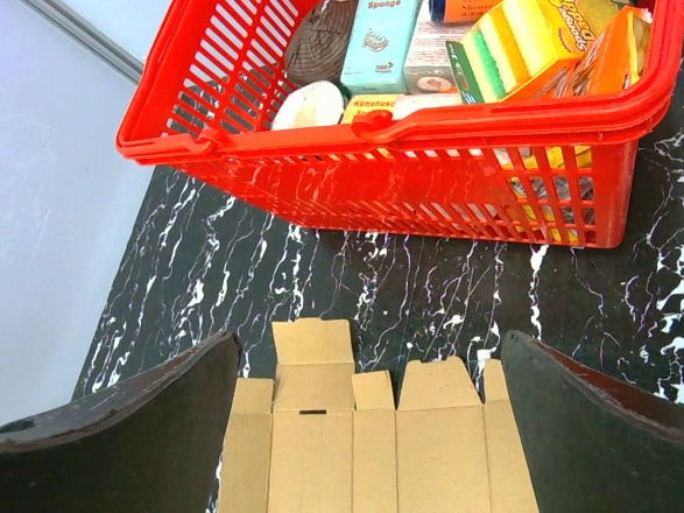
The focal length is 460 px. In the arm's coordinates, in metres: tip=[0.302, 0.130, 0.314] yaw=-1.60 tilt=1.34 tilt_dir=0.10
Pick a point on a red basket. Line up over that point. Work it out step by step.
Red basket: at (438, 171)
Spot straight below the gripper: (552, 434)
Error right in the image ≈ -0.018 m
Error up in the image ≈ 0.161 m
Image right, in the arm's axes = (cos(yaw), sin(yaw)) = (cos(-1.60), sin(-1.60)) = (-0.029, -1.000)
Image up, in the arm's axes = (-sin(yaw), cos(yaw)) = (1.000, -0.029)
Move = error right × image right + error up × image up = -0.018 × (-0.029, -1.000) + 0.161 × (1.000, -0.029) = (0.162, 0.013) m
Goal = tip + move = (0.302, 0.130) + (0.162, 0.013) = (0.464, 0.143) m
Distance to move = √(0.162² + 0.013²) = 0.163 m
Lined up before moving (within 0.02 m)? 0.163 ≥ 0.02, so no
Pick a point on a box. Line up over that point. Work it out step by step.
Box: at (335, 472)
Spot straight below the gripper: (552, 434)
Error right in the image ≈ -0.219 m
Error up in the image ≈ -0.023 m
Image right, in the arm's axes = (cos(yaw), sin(yaw)) = (cos(-1.60), sin(-1.60)) = (-0.029, -1.000)
Image up, in the arm's axes = (-sin(yaw), cos(yaw)) = (1.000, -0.029)
Move = error right × image right + error up × image up = -0.219 × (-0.029, -1.000) + (-0.023) × (1.000, -0.029) = (-0.017, 0.220) m
Goal = tip + move = (0.302, 0.130) + (-0.017, 0.220) = (0.285, 0.350) m
Distance to move = √((-0.017)² + 0.220²) = 0.221 m
Lined up before moving (within 0.02 m)? 0.221 ≥ 0.02, so no
